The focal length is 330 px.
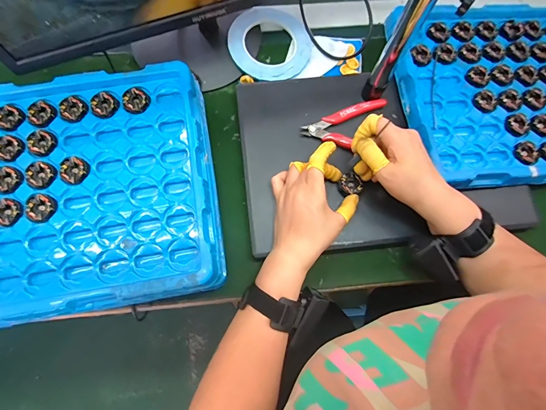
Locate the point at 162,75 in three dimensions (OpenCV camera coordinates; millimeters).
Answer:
(-136, -160, 409)

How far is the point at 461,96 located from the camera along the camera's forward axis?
0.46 m

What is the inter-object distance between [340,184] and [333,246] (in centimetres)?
8.0

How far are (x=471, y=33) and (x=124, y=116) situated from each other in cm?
50.4

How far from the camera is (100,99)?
40.6 cm

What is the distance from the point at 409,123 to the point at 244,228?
0.864 ft

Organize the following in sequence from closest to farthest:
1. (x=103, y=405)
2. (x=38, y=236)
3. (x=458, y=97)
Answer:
(x=38, y=236) → (x=458, y=97) → (x=103, y=405)

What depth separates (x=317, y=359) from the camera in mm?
333

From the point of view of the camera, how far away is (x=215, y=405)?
32.7 centimetres

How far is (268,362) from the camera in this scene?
349 mm

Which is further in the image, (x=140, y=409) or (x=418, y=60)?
(x=140, y=409)

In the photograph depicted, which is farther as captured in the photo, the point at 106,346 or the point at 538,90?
the point at 106,346

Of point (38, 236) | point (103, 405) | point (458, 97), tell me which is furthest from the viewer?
point (103, 405)

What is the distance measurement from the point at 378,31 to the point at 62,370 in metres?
1.25

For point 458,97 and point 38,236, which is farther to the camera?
point 458,97

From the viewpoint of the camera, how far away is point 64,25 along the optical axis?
1.251 feet

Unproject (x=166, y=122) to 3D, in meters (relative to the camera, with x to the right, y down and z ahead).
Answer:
(-0.130, -0.101, 0.405)

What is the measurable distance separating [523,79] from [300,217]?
1.297 feet

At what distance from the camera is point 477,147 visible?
0.45m

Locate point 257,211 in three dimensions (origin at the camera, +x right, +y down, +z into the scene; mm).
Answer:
(-21, 8, 434)

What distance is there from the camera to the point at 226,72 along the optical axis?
1.620 feet

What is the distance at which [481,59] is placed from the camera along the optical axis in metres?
0.48
